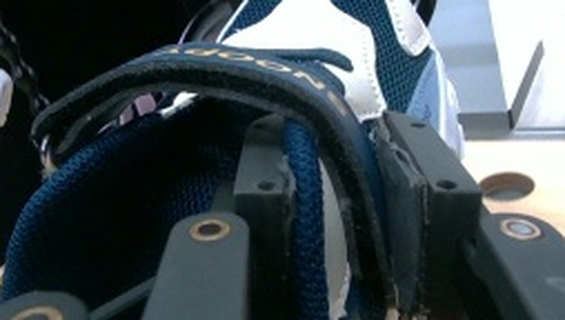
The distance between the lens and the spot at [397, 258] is 9cm.
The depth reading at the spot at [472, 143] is 53cm.
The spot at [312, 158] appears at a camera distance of 9cm.
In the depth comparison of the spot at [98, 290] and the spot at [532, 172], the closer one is the spot at [98, 290].
